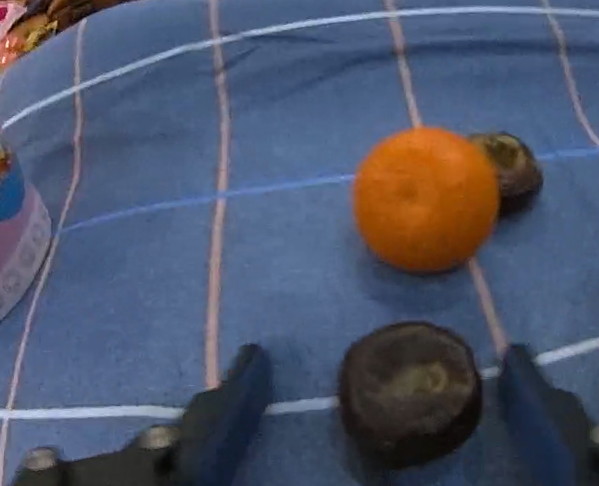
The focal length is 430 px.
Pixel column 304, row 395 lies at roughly 12.1 centimetres from the camera.
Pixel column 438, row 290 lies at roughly 13.6 centimetres from the camera.
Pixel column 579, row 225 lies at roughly 14.3 centimetres from the camera.
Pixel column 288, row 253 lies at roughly 15.5 centimetres from the camera.
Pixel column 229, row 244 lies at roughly 16.2 centimetres from the camera.
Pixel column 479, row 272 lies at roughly 13.8 centimetres from the camera.
